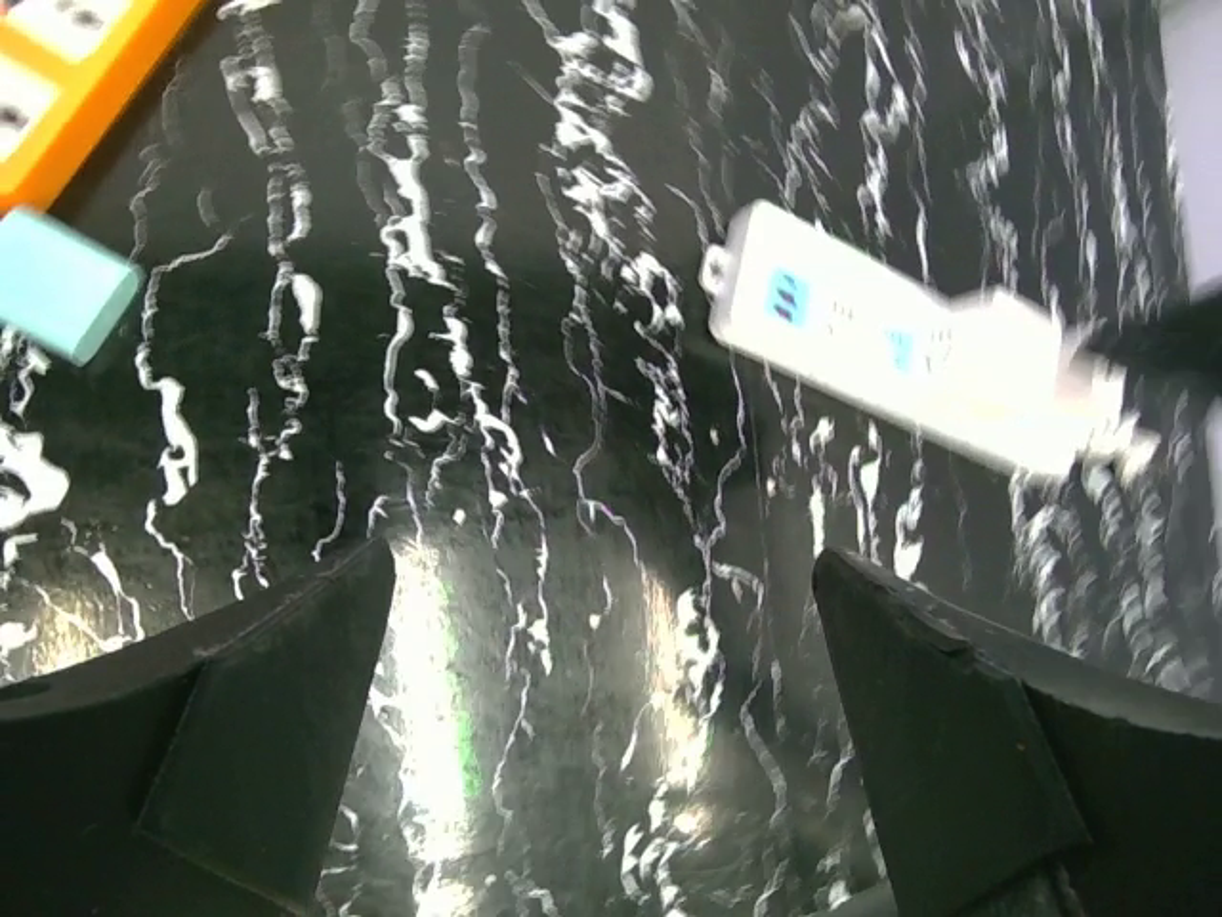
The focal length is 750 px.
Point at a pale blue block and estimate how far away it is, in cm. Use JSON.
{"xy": [58, 287], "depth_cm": 27.5}
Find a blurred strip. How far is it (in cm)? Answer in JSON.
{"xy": [898, 354], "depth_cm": 45.8}
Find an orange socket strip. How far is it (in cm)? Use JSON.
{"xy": [77, 58], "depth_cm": 28.0}
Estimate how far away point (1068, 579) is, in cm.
56.4
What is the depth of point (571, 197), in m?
0.403
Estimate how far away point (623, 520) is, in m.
0.402
